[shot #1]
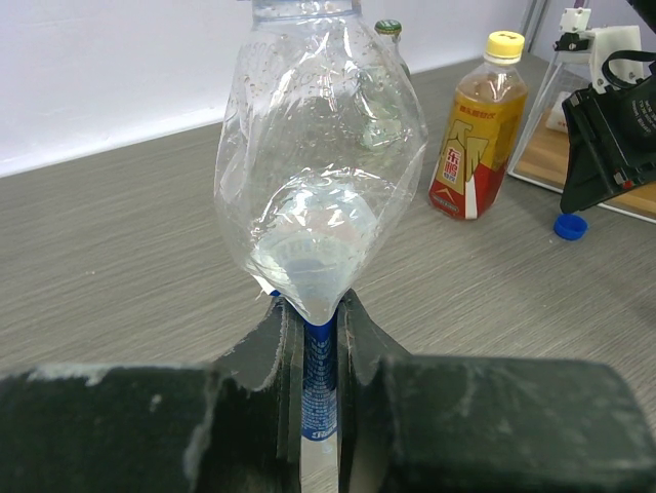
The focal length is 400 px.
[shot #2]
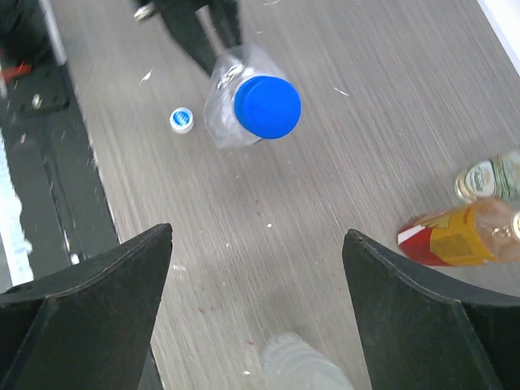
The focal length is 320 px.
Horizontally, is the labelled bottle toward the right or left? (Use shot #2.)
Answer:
right
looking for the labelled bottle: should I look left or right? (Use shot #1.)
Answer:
right
